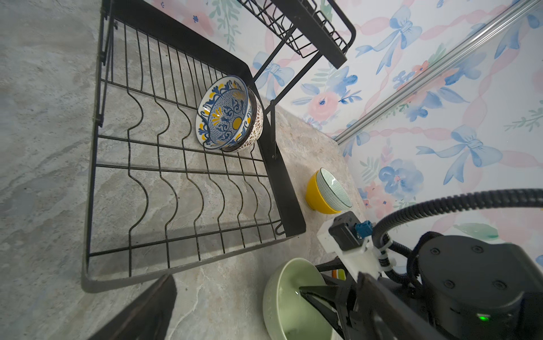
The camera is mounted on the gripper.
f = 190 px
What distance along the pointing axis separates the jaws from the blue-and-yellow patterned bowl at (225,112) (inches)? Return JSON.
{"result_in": 11.4}

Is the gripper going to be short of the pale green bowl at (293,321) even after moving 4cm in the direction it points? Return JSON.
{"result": true}

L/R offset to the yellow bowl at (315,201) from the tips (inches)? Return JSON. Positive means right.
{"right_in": 4.5}

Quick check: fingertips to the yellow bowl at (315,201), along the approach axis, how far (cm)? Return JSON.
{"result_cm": 31.1}

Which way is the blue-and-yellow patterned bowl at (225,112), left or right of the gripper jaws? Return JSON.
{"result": "left"}

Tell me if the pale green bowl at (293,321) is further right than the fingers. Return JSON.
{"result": true}

